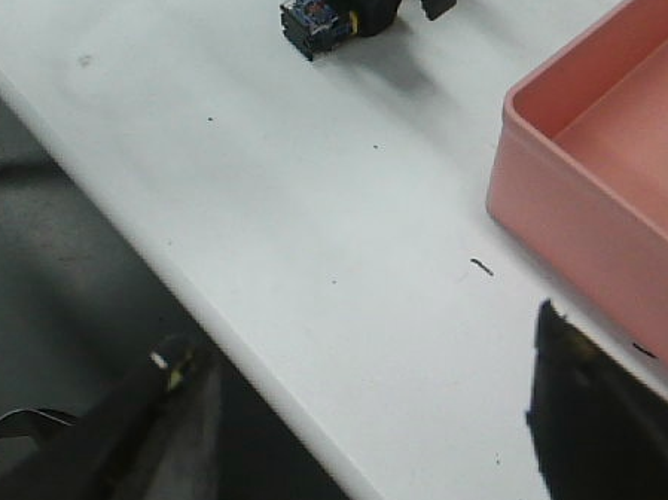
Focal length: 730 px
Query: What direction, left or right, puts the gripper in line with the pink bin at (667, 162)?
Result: right
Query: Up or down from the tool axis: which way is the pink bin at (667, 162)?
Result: down
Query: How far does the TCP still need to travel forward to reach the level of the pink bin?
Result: ~34.3 centimeters
